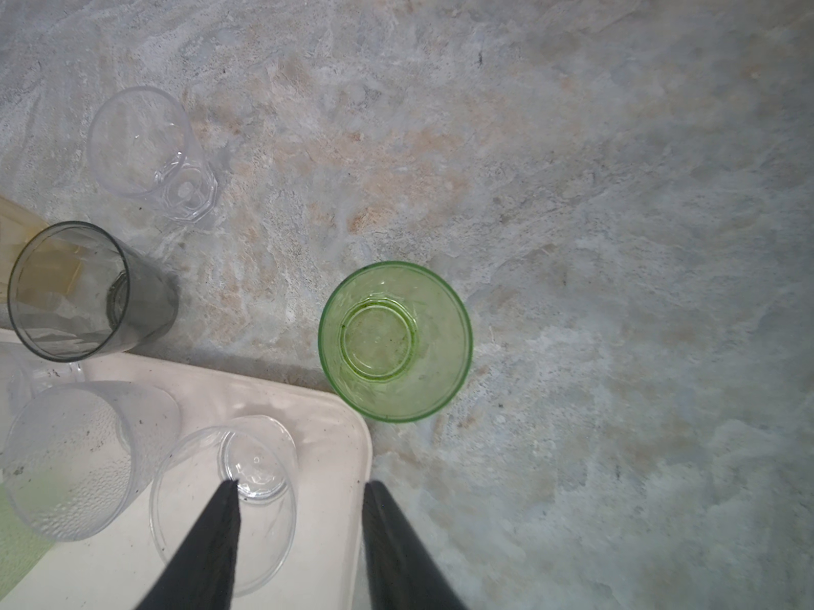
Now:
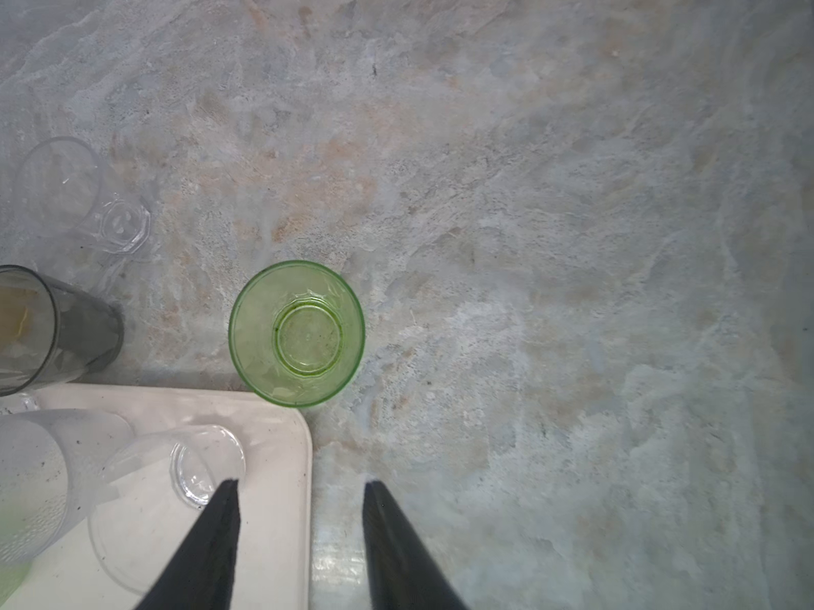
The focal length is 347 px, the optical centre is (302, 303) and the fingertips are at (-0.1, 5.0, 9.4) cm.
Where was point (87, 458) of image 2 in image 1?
[148, 439]
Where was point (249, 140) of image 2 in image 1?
[333, 118]
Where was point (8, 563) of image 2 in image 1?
[60, 538]
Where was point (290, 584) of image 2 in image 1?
[332, 590]
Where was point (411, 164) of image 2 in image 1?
[509, 169]
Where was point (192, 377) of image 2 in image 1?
[246, 362]
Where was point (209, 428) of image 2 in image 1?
[263, 420]
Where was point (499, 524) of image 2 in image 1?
[558, 561]
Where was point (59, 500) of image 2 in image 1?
[103, 474]
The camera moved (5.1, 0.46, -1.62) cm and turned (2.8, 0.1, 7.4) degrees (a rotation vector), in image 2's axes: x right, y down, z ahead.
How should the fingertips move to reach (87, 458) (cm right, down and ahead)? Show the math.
In image 1: (148, 439)
Lens distortion: small
Corrected for the turn = (148, 439) rotated by (-2.8, -0.1, -7.4) degrees = (164, 478)
Disparity in x = 164 − 87 = 77 px
Pixels from centre = 164 − 302 = -138 px
Depth = (focal length × move right − pixels from centre × move ahead) ÷ disparity = (347 × 5.1 − (-138) × (-1.62)) ÷ 77 = (1769.7 − 223.56) ÷ 77 = 1546.14 ÷ 77 = 20.1 cm
Right of the camera ≈ -12.4 cm
Down from the camera ≈ 8.5 cm
From the fingertips = (right, down, depth) − fingertips = (-12.4, 8.5, 20.1) − (-0.1, 5.0, 9.4) = (-12.3, 3.5, 10.7) cm
Between the fingers? no
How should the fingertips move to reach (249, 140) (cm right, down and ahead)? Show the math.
In image 1: (333, 118)
Lens distortion: small
Corrected for the turn = (333, 118) rotated by (-2.8, -0.1, -7.4) degrees = (309, 137)
Disparity in x = 309 − 249 = 60 px
Pixels from centre = 309 − 302 = 7 px
Depth = (focal length × move right − pixels from centre × move ahead) ÷ disparity = (347 × 5.1 − 7 × (-1.62)) ÷ 60 = (1769.7 − (-11.34)) ÷ 60 = 1781.04 ÷ 60 = 29.7 cm
Right of the camera ≈ -4.5 cm
Down from the camera ≈ -13.1 cm
From the fingertips = (right, down, depth) − fingertips = (-4.5, -13.1, 29.7) − (-0.1, 5.0, 9.4) = (-4.4, -18.1, 20.3) cm
Between the fingers? no
